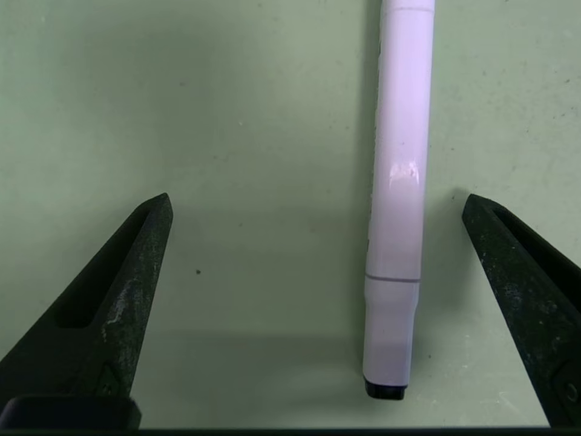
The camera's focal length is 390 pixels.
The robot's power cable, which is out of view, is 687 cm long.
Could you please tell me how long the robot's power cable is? 687 cm
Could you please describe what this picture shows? A pale, pinkish-white marker-like object with a black tip lies on a flat surface between two dark gripper fingers.
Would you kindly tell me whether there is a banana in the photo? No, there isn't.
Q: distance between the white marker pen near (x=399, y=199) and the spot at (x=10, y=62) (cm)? I'd say 14 cm.
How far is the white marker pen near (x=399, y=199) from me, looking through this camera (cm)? Its depth is about 12 cm.
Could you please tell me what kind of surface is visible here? It is a flat, pale greenish surface with small specks and marks.
